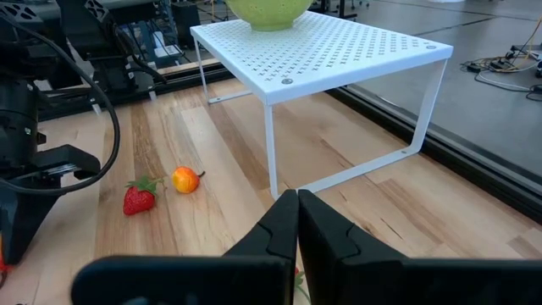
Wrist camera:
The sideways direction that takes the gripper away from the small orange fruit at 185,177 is right.
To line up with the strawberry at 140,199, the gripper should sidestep left.
